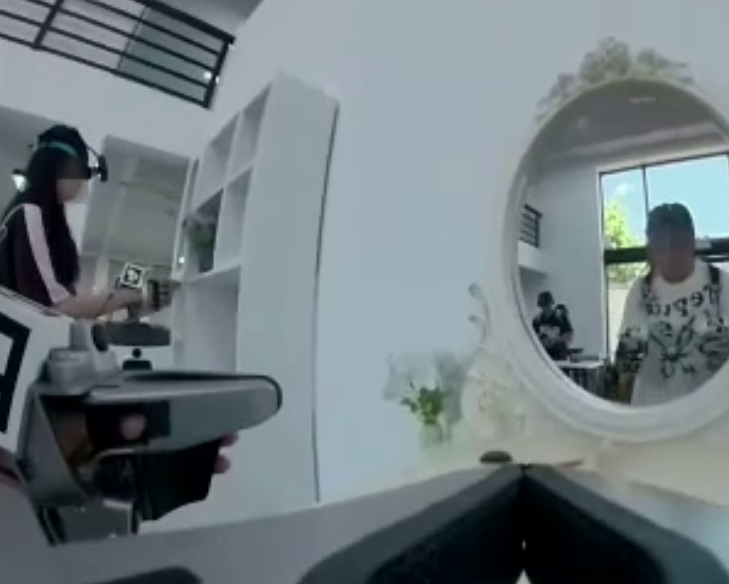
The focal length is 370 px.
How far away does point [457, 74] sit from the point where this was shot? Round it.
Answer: 85 cm
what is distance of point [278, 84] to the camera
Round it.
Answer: 124 cm
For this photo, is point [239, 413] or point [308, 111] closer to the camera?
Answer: Point [239, 413]
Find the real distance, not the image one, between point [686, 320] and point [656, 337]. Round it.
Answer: 6 cm
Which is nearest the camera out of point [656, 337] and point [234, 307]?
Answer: Point [656, 337]
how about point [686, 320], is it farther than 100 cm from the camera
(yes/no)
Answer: No
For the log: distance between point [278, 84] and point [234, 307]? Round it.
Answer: 101 cm
